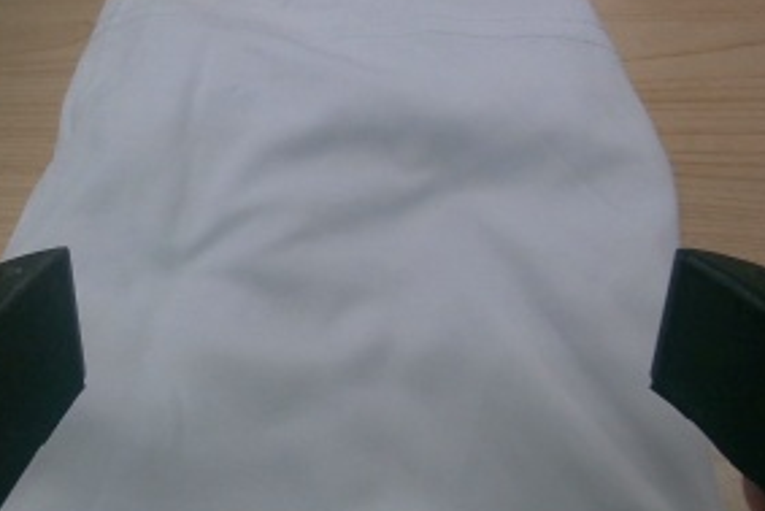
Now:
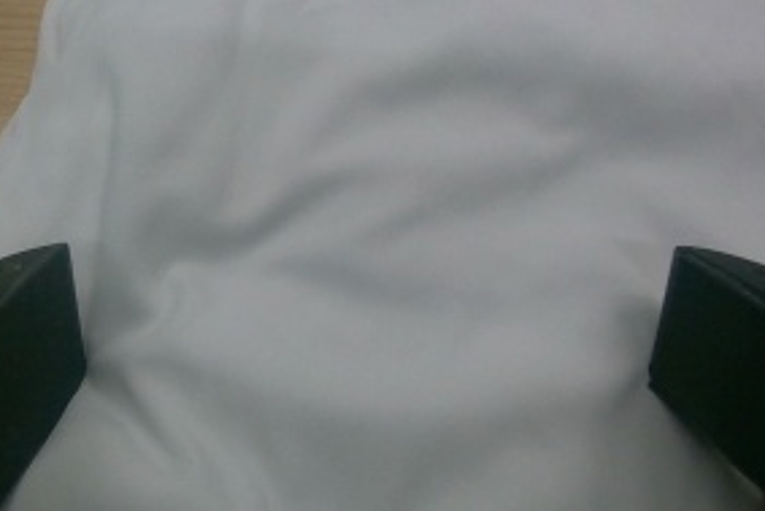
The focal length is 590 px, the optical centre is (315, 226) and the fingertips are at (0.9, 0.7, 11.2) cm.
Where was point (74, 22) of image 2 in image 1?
[83, 110]
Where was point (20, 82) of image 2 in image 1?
[46, 153]
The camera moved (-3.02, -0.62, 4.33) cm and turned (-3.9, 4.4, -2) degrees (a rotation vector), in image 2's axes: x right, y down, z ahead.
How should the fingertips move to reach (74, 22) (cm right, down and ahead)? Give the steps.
Same point in image 1: (83, 110)
Lens distortion: small
Without the rotation = (83, 110) rotated by (3.9, -4.4, 2) degrees = (30, 54)
Parallax in x = 30 - 74 = -44 px
Pixels from centre = 30 - 315 = -285 px
Depth = (focal length * move right - pixels from centre * move ahead) / parallax = (590 * (-3.02) - (-285) * 4.33) / (-44) = (-1781.8 - (-1234.05)) / (-44) = -547.75 / (-44) = 12.4 cm
Right of the camera = (x - centre x) * depth / focal length = (74 - 315) * 12.4 / 590 = -5.1 cm
Down from the camera = (y - centre y) * depth / focal length = (22 - 226) * 12.4 / 590 = -4.3 cm
Offset = (right, down, depth) - fingertips = (-5.1, -4.3, 12.4) - (0.9, 0.7, 11.2) = (-6.0, -5.0, 1.2) cm
Between the fingers? no
